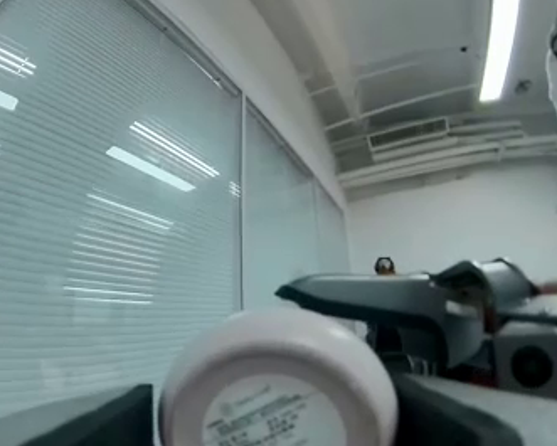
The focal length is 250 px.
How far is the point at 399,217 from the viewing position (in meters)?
3.171

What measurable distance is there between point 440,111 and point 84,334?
3843 mm

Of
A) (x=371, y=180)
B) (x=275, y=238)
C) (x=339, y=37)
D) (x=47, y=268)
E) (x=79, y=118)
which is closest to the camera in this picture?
(x=47, y=268)

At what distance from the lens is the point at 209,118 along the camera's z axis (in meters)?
1.076

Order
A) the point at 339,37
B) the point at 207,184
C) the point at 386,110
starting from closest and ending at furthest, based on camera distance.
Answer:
the point at 207,184, the point at 339,37, the point at 386,110

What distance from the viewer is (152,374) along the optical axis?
569 mm

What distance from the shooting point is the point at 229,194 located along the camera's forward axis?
1.092m

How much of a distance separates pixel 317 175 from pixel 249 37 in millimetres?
1270

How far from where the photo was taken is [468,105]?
266.6cm

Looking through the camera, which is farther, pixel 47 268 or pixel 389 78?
pixel 389 78

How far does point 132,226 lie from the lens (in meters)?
0.644

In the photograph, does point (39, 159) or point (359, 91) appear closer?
point (39, 159)

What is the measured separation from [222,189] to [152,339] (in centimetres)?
65.5

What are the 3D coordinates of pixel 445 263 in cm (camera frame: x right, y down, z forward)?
(203.0, 44.1, 276.9)

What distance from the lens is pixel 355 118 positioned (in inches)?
112.60

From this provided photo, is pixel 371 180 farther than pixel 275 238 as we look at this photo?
Yes

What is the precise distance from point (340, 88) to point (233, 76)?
5.273ft

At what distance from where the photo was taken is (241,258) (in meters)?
1.060

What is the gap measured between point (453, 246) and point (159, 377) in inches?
131.18

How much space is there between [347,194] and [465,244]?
1.667 m

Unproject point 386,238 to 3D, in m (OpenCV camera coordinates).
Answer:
(1.381, 0.173, 3.136)

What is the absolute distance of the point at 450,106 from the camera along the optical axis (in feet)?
9.048

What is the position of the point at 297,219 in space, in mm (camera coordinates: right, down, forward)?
(127, -24, 1737)
